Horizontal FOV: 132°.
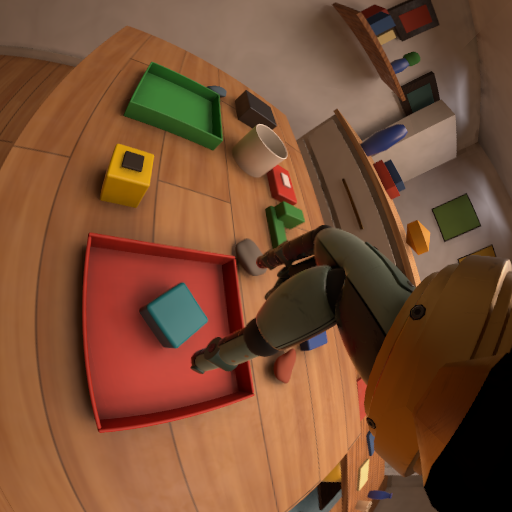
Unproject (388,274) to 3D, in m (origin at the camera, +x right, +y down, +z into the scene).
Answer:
(0.043, 0.006, 0.063)

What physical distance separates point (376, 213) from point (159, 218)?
46.47 inches

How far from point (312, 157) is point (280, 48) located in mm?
1023

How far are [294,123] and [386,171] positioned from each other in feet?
4.275

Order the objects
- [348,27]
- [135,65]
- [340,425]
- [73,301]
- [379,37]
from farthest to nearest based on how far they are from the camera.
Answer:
1. [348,27]
2. [379,37]
3. [340,425]
4. [135,65]
5. [73,301]

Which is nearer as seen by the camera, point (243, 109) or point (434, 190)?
point (243, 109)

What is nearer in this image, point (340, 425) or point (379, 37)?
point (340, 425)

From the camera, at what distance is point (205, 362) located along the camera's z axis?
0.106 metres

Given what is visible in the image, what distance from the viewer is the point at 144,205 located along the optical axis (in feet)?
0.819

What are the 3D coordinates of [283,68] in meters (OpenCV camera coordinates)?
(0.240, -1.634, 1.441)

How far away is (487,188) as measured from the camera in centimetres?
203.3

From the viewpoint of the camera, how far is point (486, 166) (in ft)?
6.582

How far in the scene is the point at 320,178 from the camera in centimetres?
142.8

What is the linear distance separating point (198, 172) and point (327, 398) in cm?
49.0

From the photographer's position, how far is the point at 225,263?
29.6 centimetres

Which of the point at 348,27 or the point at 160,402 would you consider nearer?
the point at 160,402

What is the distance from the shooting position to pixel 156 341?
0.204 meters

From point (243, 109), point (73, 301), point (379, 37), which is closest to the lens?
point (73, 301)

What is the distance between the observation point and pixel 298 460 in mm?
264

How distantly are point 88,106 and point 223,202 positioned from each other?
0.281 m

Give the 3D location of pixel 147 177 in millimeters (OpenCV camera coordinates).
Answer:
(-116, -84, 208)

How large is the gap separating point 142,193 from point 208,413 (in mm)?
264

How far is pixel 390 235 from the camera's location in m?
1.054
